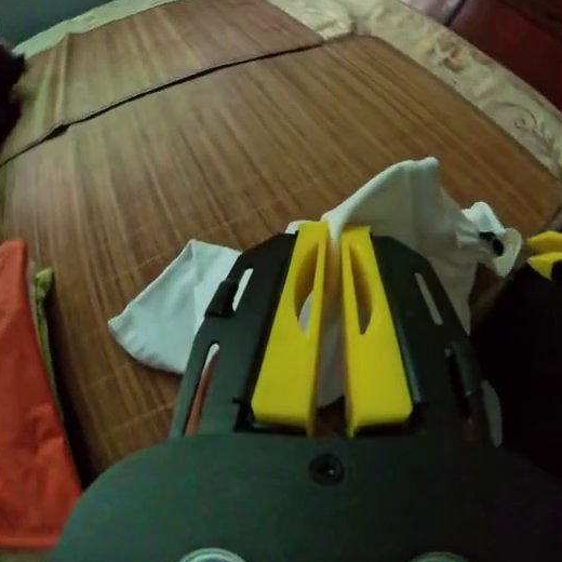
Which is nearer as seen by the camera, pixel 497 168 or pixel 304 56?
pixel 497 168

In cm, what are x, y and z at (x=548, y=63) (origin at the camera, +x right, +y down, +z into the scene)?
(92.7, -73.8, 60.3)

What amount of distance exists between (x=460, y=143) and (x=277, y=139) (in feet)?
1.729

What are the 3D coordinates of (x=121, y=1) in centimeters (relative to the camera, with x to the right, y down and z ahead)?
(-98.2, -148.0, 111.7)

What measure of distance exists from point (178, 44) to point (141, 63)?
0.168 m

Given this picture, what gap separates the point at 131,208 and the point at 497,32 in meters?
1.372

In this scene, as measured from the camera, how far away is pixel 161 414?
0.473m

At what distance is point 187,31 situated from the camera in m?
0.936

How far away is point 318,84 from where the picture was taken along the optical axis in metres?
0.797

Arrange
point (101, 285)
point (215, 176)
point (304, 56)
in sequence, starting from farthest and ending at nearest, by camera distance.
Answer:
point (304, 56), point (215, 176), point (101, 285)

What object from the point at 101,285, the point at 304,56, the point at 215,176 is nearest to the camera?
the point at 101,285

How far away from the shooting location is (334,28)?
94.4cm

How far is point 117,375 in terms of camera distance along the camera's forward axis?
0.496 meters

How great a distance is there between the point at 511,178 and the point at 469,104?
0.336 m

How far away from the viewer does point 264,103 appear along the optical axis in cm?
75.9

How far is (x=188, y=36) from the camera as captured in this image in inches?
36.16

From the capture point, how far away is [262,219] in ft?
2.028

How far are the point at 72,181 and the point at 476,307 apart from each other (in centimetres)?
97.5

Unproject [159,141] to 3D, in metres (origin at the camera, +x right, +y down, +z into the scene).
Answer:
(-0.325, -0.346, 0.706)

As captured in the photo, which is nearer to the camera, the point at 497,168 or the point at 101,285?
the point at 101,285

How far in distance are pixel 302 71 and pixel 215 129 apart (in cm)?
37.5

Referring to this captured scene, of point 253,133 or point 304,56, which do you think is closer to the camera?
point 253,133

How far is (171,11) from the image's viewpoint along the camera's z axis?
1.037 m
